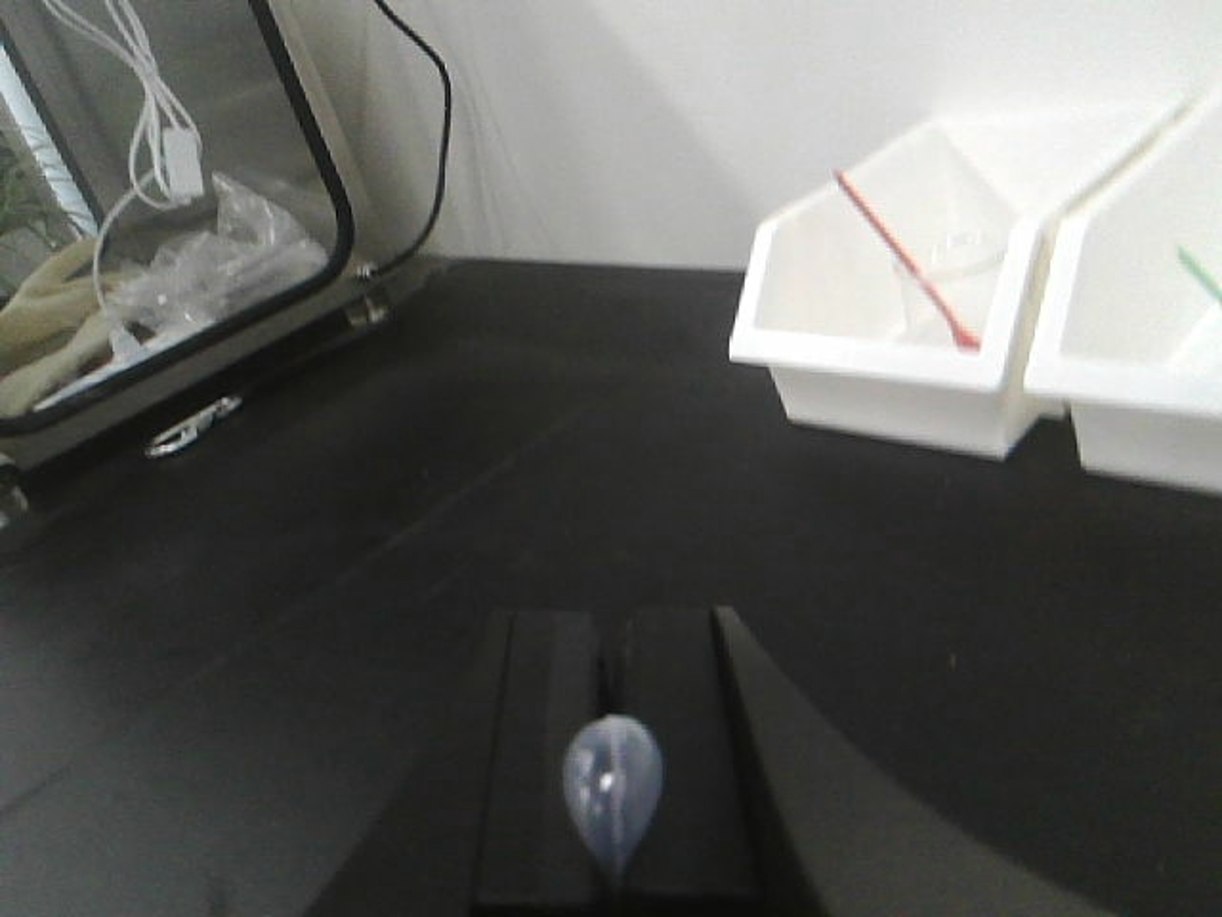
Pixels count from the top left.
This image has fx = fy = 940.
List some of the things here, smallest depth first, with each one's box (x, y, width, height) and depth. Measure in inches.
white plastic bin: [1027, 92, 195, 401], 17.0 in
white plastic bin: [729, 109, 438, 349], 18.5 in
white cable: [42, 0, 160, 363], 34.3 in
clear plastic bag: [107, 174, 221, 172], 36.6 in

